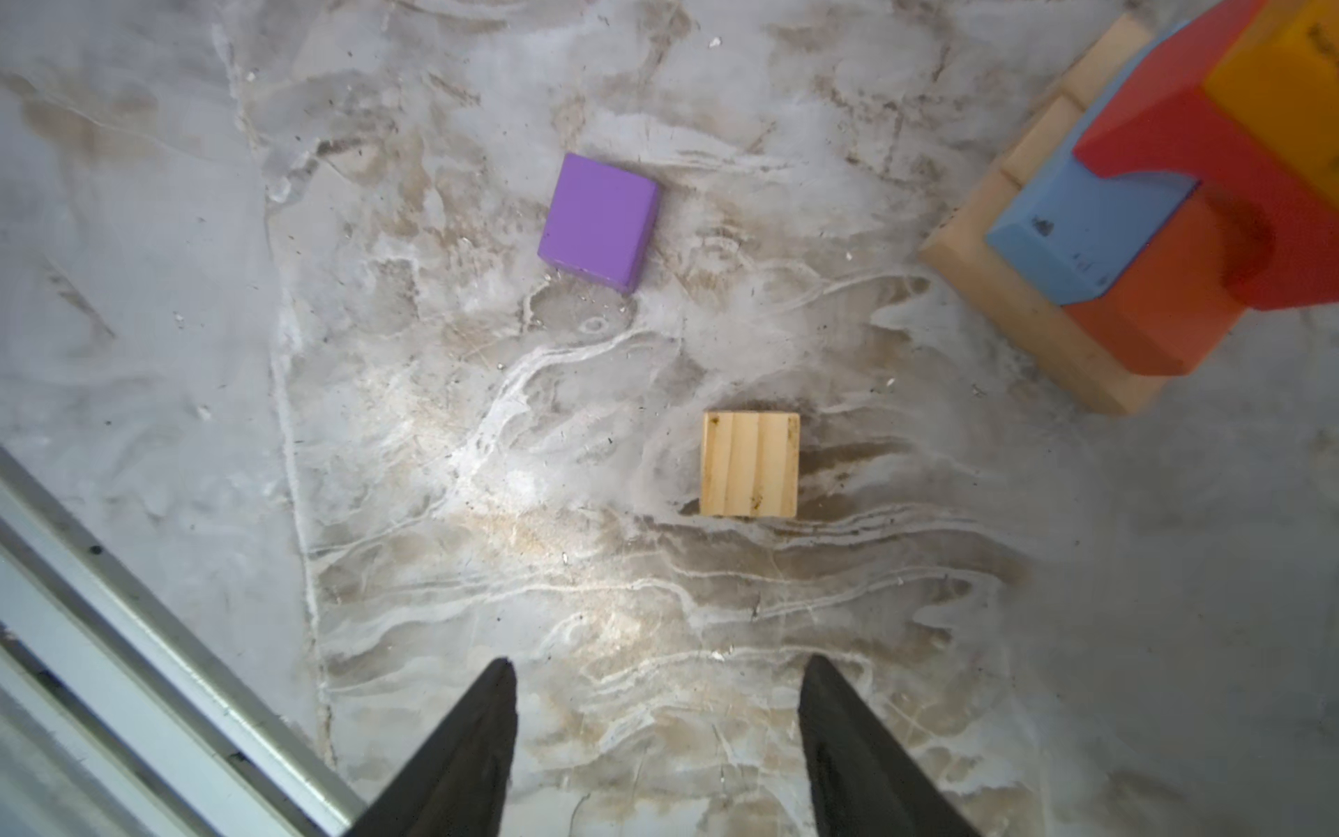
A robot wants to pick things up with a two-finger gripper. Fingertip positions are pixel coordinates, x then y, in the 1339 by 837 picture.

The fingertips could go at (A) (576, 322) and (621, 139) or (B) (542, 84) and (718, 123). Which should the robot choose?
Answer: A

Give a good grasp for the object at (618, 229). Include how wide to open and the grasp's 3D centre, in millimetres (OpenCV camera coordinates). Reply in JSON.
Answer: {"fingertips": [[527, 206], [681, 262]], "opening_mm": 52, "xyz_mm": [-18, -54, 151]}

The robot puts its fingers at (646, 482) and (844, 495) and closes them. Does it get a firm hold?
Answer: Yes

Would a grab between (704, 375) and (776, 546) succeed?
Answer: Yes

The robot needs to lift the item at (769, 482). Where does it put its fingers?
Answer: [[668, 458], [824, 460]]

